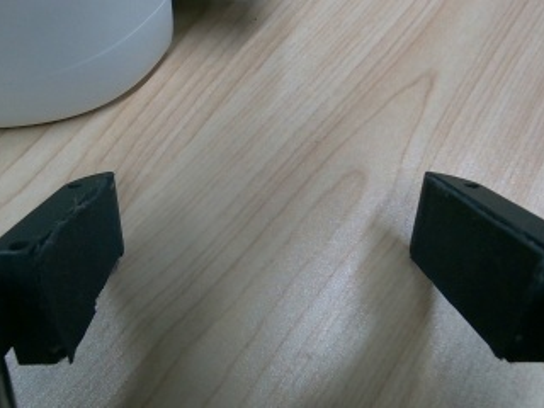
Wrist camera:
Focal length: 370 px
[INFO] point (x=89, y=58) z distance from camera: 10cm
[INFO] closer to viewer point (x=296, y=354) vs point (x=396, y=150): Point (x=296, y=354)
[INFO] est. distance point (x=141, y=272) to point (x=89, y=58): 6cm
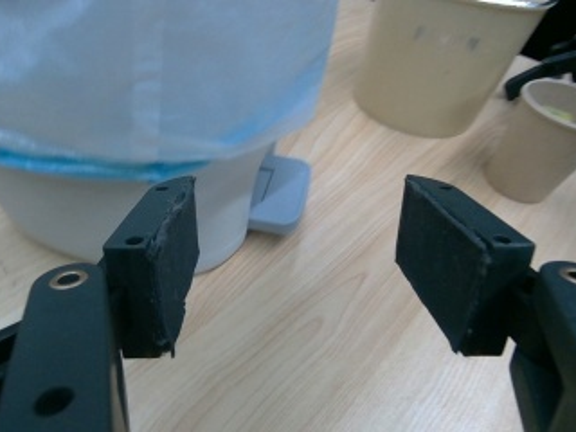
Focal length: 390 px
[INFO] point (x=368, y=162) z distance from camera: 36cm
[INFO] closer to viewer point (x=341, y=278) vs point (x=191, y=332): Point (x=191, y=332)
[INFO] est. distance point (x=341, y=278) to point (x=44, y=200): 19cm
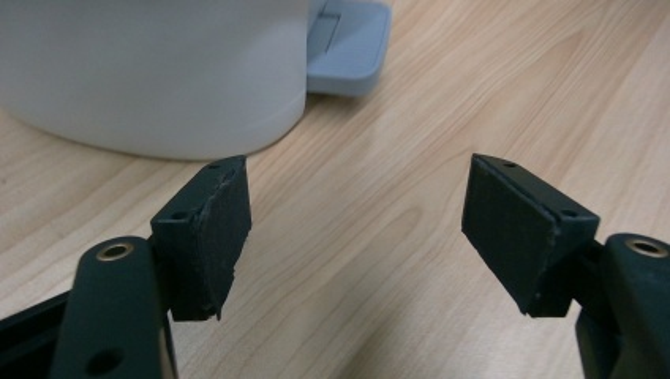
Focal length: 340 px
[INFO] point (x=531, y=65) z distance from camera: 22cm
[INFO] closer to viewer point (x=108, y=116) vs point (x=73, y=33): Point (x=73, y=33)
[INFO] est. distance point (x=531, y=65) to point (x=209, y=362): 24cm
